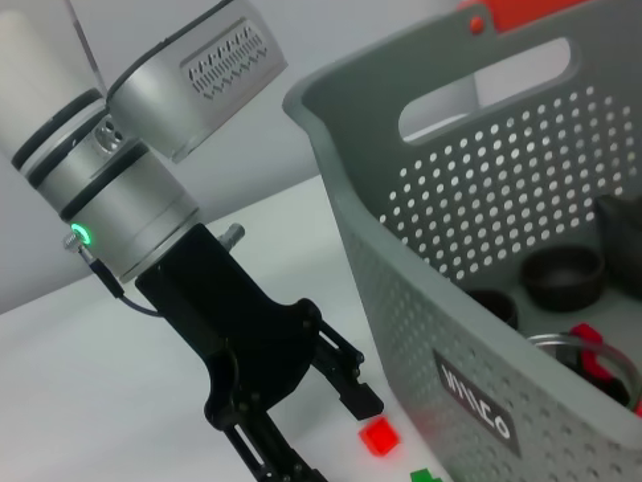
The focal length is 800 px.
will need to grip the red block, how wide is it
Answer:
0.7 inches
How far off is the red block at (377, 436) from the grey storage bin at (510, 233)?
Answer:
6.1 inches
